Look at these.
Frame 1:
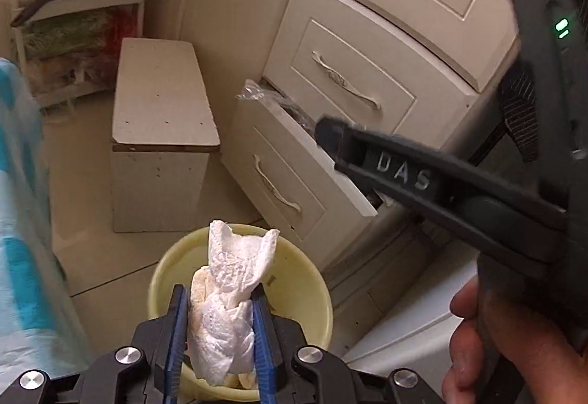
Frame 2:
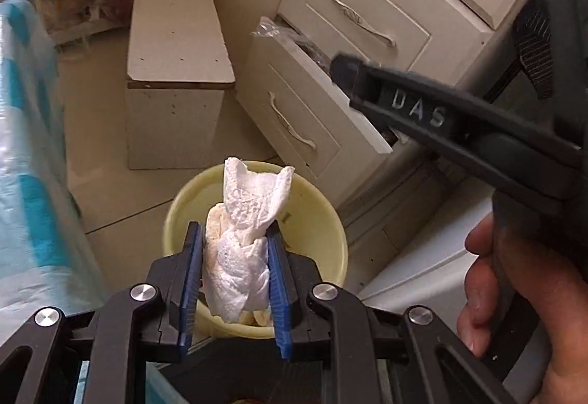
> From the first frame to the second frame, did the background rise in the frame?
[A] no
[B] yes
B
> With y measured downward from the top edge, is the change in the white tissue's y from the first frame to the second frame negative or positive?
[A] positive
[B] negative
B
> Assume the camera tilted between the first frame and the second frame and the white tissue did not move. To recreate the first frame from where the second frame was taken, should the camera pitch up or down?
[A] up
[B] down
A
